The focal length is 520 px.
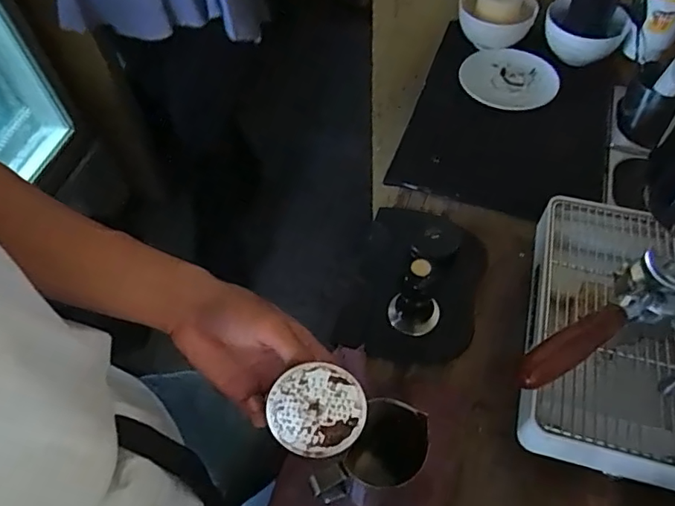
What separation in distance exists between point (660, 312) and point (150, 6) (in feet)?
3.060

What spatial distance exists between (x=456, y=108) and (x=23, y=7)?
39.72 inches

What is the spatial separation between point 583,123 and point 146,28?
0.828 metres

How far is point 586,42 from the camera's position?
31.89 inches

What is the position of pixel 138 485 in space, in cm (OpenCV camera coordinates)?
(-12.4, 14.6, 33.1)

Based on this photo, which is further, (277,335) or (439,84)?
(439,84)

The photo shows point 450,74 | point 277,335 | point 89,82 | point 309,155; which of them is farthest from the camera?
point 309,155

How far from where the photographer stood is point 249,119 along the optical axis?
1.552 m

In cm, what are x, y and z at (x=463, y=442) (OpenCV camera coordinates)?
(12.1, 18.2, 49.5)

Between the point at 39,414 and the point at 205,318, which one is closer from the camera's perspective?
the point at 39,414

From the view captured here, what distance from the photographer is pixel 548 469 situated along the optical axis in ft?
1.573

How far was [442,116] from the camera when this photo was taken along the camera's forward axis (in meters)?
1.050

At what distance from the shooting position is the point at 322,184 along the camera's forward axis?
1588mm

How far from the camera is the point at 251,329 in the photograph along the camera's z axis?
36.5 cm

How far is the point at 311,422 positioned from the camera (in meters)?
0.349

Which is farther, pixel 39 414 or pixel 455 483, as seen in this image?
pixel 455 483

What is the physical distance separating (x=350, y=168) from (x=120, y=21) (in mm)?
756

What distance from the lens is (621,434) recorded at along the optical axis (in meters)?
0.461

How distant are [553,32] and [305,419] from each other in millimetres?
779

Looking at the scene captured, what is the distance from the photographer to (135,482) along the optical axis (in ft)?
1.080

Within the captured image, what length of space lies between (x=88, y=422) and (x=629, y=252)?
0.554 metres

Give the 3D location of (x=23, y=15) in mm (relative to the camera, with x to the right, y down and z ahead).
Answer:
(-715, -541, 1219)

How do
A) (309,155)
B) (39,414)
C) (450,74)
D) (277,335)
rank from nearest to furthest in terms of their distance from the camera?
1. (39,414)
2. (277,335)
3. (450,74)
4. (309,155)
